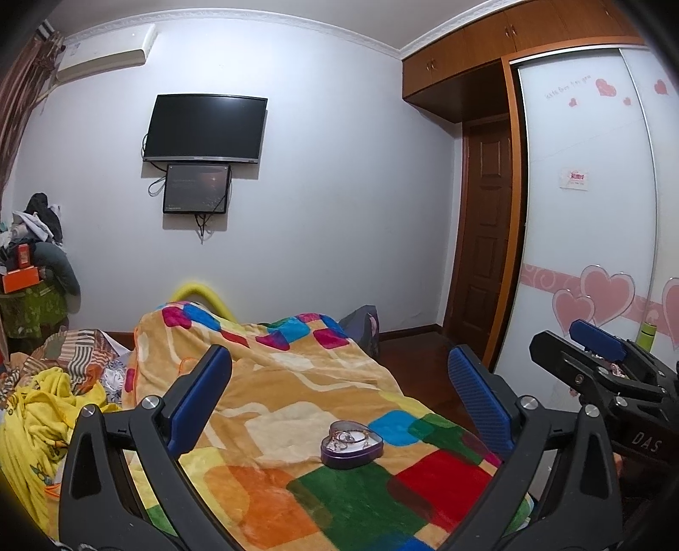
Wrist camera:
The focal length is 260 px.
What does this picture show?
It shows a bedroom seen past black gripper jaws with blue pads, with a small purple container on a colourful bed cover, dark screens on the wall and a white wardrobe decorated with hearts.
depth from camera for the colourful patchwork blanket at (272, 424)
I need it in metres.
0.43
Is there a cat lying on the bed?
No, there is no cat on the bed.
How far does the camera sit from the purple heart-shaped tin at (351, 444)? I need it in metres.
0.36
